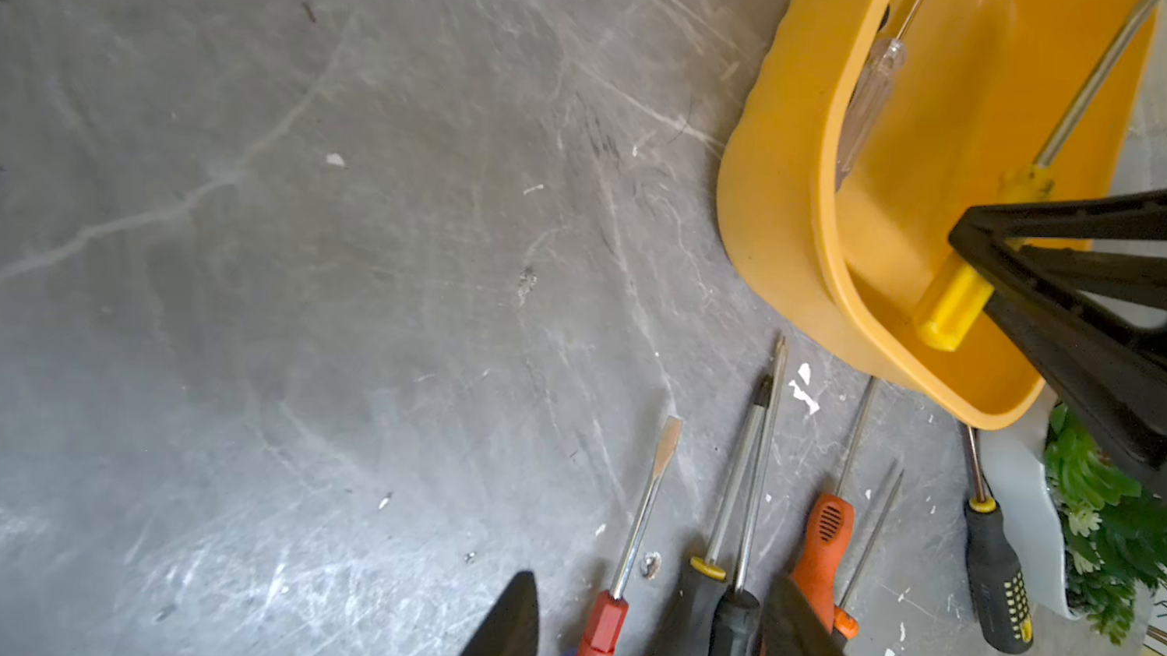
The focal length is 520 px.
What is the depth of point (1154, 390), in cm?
13.3
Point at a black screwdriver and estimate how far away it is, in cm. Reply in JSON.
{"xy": [995, 576], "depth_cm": 31.2}
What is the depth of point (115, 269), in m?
0.119
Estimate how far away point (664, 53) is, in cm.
18.7
